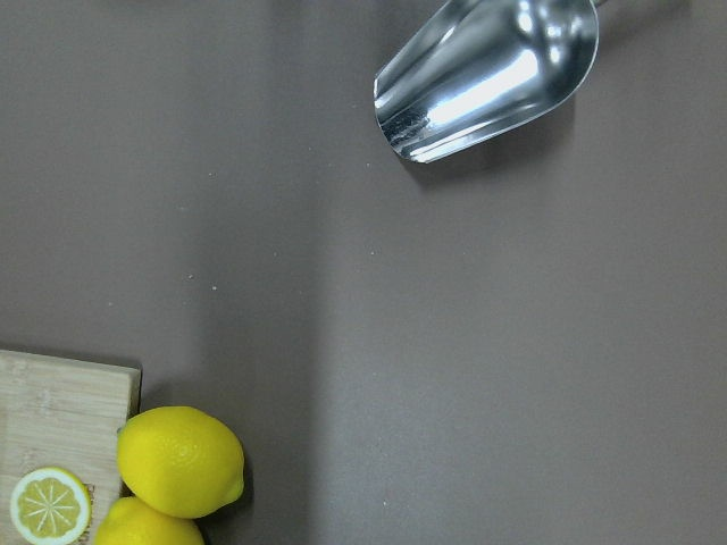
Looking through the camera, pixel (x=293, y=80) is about 38.0 cm away.
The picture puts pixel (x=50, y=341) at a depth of 39.6 cm.
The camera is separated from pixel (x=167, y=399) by 39.1 cm.
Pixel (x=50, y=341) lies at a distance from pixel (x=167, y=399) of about 10.0 cm.
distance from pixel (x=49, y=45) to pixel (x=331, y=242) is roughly 25.9 cm
